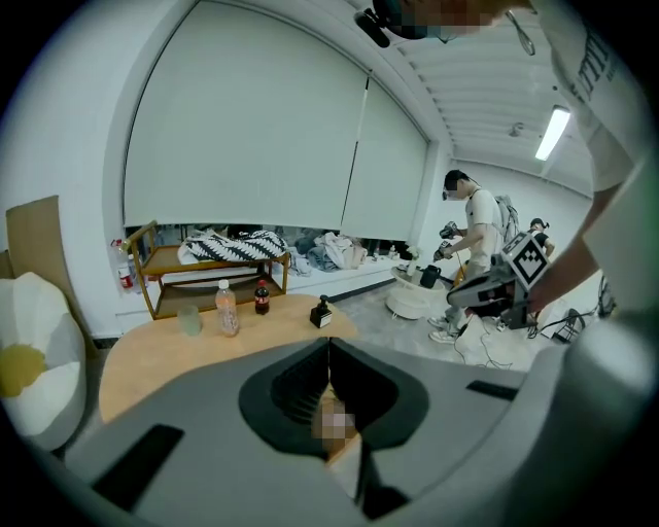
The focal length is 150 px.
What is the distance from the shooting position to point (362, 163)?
1.41 meters

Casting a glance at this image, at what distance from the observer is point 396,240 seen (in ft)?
7.83

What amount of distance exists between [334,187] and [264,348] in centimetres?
132.5

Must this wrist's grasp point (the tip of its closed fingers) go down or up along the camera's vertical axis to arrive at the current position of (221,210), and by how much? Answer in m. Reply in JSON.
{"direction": "up", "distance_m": 0.406}

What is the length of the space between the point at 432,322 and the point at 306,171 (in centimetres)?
199.3

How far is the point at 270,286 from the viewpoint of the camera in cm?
88.3

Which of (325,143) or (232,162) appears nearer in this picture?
(232,162)

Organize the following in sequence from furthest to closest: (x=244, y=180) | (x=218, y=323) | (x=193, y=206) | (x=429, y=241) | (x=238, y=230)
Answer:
(x=429, y=241)
(x=238, y=230)
(x=244, y=180)
(x=193, y=206)
(x=218, y=323)

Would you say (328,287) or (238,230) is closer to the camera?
(238,230)

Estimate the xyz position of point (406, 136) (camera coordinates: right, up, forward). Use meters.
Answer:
(1.057, 1.753, 1.644)

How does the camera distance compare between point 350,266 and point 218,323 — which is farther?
point 350,266

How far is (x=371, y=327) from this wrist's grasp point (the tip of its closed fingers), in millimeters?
1409

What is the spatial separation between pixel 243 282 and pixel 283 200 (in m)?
0.66

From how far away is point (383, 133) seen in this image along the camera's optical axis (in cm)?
140.1

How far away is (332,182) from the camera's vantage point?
4.239 feet

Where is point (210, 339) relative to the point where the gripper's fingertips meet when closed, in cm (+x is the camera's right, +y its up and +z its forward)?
(-43.5, -21.8, 34.3)

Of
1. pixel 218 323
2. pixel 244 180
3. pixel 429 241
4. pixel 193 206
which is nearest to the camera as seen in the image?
pixel 218 323

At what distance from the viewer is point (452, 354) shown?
108.8cm

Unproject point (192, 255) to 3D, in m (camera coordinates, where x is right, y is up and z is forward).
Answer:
(-0.582, 0.037, 0.539)

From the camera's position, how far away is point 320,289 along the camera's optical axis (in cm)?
143.1

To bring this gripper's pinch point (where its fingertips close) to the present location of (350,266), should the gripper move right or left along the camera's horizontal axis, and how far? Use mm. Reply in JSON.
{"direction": "right", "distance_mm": 213}

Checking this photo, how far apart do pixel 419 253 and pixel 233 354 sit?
1616mm

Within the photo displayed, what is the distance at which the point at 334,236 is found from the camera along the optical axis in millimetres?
1491

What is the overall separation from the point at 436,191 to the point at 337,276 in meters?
2.49

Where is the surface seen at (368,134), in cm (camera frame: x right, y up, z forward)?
(40.1, 133.1, 129.5)

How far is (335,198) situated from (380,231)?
0.91 metres

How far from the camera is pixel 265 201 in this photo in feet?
3.35
